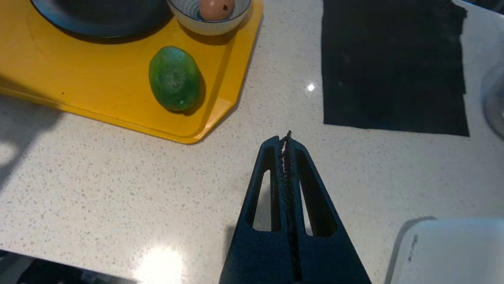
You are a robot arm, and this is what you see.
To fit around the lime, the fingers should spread 2.5 inches.
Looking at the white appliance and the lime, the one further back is the lime.
